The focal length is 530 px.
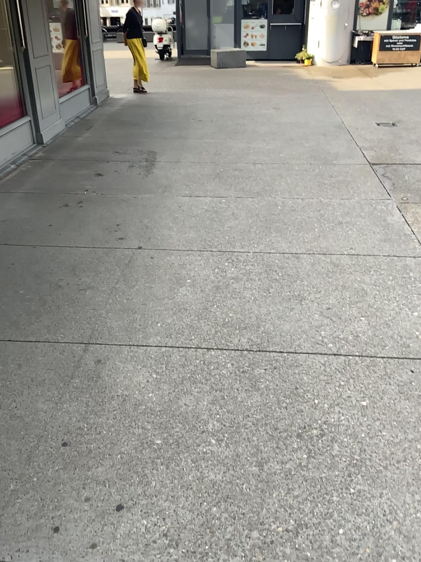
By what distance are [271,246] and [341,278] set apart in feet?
2.01

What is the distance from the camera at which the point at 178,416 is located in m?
2.11

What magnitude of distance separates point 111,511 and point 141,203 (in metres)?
2.95

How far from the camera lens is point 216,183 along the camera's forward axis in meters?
4.75

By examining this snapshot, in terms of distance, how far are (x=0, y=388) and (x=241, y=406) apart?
1011 mm

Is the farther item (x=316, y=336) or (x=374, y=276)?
(x=374, y=276)

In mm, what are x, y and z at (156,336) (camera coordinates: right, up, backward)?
(-265, -269, -2609)

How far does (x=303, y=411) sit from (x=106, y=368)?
88cm

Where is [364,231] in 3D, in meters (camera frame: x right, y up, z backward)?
(1.09, 0.35, -3.77)

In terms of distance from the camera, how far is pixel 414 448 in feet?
6.34

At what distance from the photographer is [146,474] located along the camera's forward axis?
1847mm

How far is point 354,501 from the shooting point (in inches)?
68.4

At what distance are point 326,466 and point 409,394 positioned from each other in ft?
1.84

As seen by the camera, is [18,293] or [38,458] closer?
[38,458]

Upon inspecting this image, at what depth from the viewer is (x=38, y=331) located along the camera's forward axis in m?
2.66

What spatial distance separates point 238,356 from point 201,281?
77cm

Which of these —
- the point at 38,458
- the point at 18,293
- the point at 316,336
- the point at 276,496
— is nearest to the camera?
the point at 276,496

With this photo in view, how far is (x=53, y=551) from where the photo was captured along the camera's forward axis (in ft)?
5.23

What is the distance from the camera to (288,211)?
13.6 feet

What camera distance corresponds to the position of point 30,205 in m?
4.34

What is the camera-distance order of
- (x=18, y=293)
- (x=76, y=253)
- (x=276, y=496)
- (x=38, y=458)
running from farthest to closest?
(x=76, y=253) > (x=18, y=293) > (x=38, y=458) > (x=276, y=496)

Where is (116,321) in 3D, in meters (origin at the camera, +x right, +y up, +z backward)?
(-0.48, -0.21, -2.74)

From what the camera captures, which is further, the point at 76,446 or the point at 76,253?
the point at 76,253
